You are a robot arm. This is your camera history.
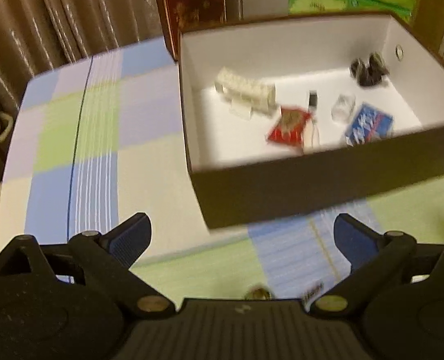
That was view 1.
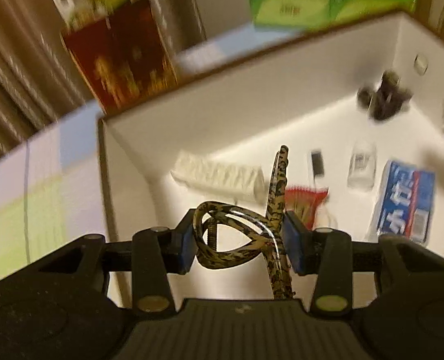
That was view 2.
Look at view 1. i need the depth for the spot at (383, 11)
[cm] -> about 37.4 cm
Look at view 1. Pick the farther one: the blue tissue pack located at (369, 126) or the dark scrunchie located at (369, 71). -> the dark scrunchie
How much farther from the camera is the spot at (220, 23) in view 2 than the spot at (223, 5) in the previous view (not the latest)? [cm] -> 63.1 cm
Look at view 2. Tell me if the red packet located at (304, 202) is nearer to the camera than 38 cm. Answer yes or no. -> yes
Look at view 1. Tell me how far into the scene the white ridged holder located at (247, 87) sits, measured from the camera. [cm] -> about 40.0 cm
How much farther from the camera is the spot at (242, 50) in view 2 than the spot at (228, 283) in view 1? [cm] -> 14.1 cm
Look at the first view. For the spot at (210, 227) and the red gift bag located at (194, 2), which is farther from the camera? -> the red gift bag located at (194, 2)
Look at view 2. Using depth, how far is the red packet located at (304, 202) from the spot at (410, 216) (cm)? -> about 9.9 cm
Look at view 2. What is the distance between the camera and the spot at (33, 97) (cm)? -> about 112.9 cm
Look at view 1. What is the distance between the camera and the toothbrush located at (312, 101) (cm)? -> about 42.3 cm
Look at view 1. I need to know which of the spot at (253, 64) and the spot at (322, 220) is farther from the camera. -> the spot at (253, 64)
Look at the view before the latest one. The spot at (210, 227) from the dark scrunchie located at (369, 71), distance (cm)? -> about 34.2 cm
